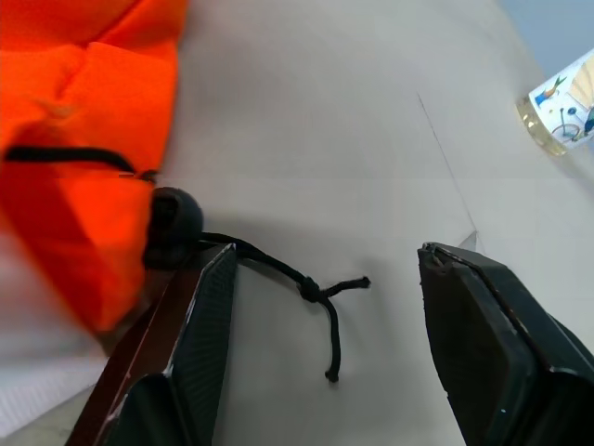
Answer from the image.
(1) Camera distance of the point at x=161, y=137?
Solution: 0.102 m
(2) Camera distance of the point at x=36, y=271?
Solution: 0.067 m
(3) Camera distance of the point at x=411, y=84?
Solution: 0.228 m
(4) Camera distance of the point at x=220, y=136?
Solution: 0.117 m
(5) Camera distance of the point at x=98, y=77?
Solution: 0.095 m
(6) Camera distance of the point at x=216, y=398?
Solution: 0.077 m
